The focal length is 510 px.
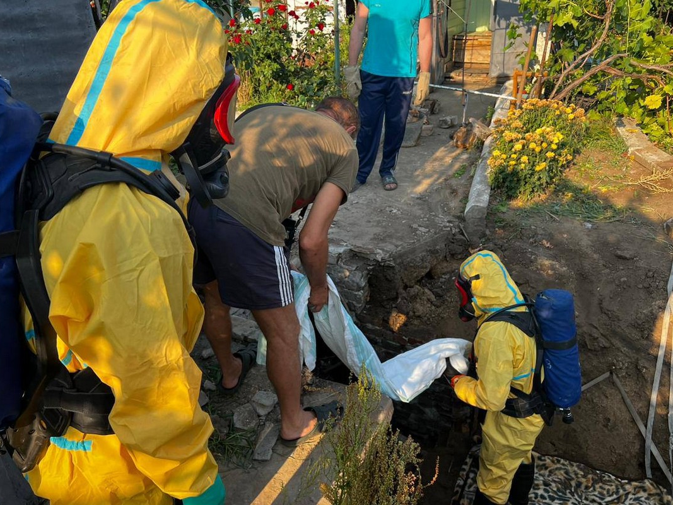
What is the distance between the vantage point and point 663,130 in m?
6.07

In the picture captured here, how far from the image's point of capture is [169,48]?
1221 millimetres

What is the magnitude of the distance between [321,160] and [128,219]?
1.43 m

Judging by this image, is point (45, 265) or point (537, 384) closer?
point (45, 265)

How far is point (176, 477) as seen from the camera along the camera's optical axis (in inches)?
50.7

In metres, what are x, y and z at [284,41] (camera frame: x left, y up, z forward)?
(0.70, 2.86, 6.94)

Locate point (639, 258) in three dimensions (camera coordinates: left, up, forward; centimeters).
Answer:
(-252, -5, 427)

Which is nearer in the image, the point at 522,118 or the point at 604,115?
the point at 522,118

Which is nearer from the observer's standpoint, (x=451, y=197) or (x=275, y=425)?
(x=275, y=425)

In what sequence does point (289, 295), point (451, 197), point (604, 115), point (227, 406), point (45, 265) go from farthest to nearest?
point (604, 115), point (451, 197), point (227, 406), point (289, 295), point (45, 265)

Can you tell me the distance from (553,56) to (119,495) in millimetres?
7187

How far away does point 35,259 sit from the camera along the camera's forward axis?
110 centimetres

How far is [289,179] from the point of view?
2375 millimetres

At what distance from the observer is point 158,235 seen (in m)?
1.15

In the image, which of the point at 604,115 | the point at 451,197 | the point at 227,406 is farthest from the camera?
the point at 604,115

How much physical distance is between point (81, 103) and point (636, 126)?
703cm

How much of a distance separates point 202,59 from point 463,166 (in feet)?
16.8

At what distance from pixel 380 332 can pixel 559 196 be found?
2.59 metres

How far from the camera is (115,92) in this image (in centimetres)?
117

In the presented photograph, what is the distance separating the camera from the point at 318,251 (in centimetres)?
250

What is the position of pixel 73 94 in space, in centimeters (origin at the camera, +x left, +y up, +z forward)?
(64, 38, 123)

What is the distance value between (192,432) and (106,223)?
57 centimetres

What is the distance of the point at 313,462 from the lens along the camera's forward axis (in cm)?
245
